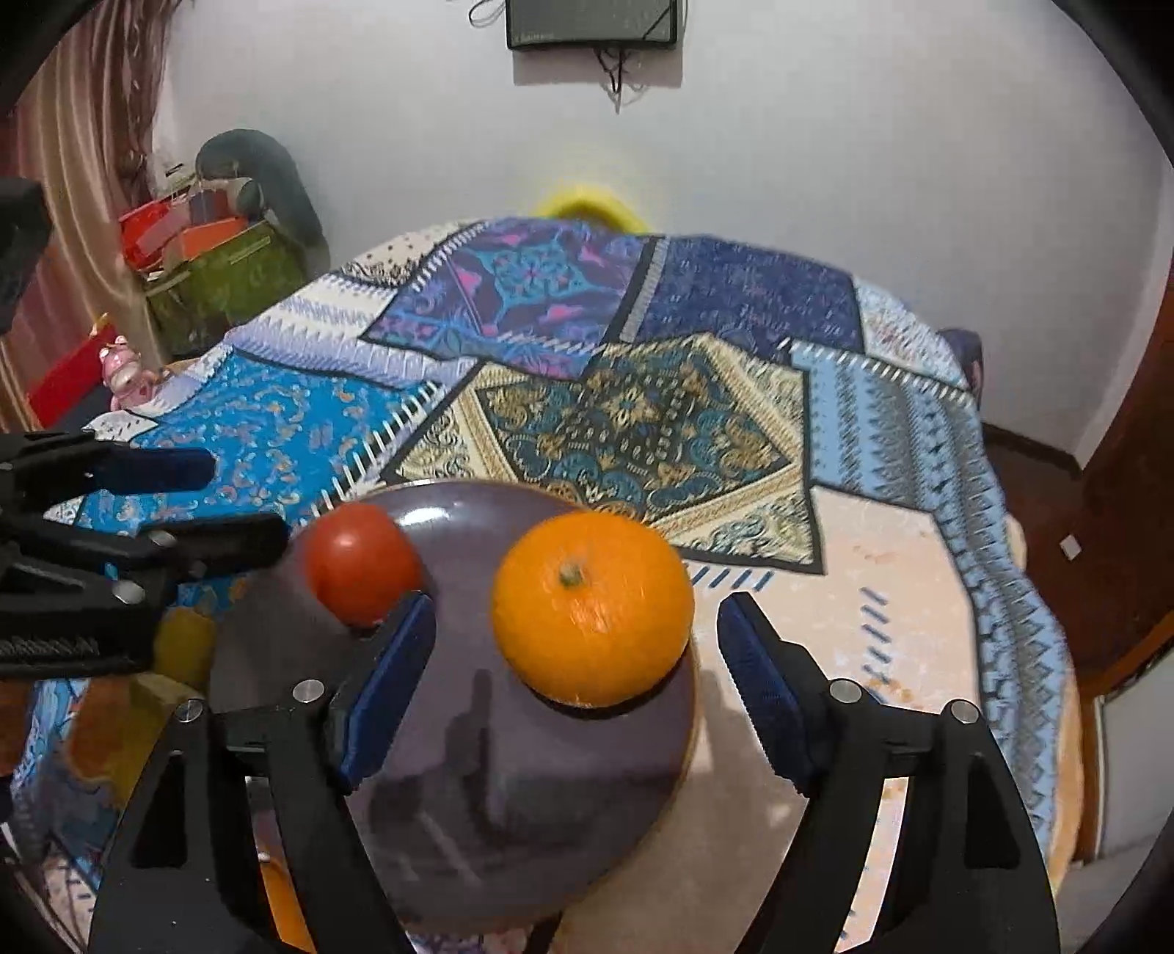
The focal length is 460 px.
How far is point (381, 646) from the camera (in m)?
0.085
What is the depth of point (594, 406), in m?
0.274
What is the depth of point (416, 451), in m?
0.258
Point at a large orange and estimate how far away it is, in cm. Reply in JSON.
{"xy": [593, 597], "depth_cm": 12.9}
